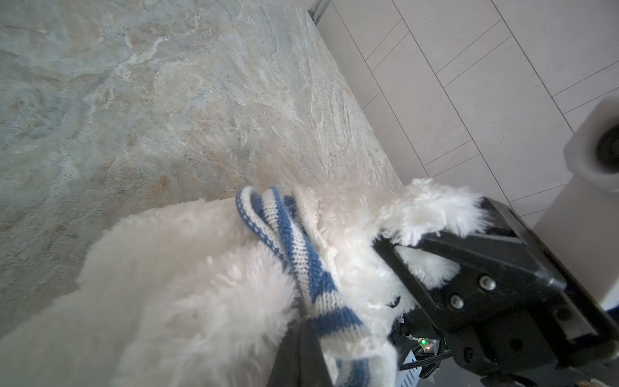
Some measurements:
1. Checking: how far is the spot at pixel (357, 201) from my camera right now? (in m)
0.129 m
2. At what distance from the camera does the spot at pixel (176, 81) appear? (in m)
0.337 m
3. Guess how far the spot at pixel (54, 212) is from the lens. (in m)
0.216 m
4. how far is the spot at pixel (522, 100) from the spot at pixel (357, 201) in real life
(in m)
0.573 m
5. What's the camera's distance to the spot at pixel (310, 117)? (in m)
0.485 m
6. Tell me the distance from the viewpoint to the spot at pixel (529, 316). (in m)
0.114 m
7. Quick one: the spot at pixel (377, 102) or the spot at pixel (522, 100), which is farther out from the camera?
the spot at pixel (377, 102)
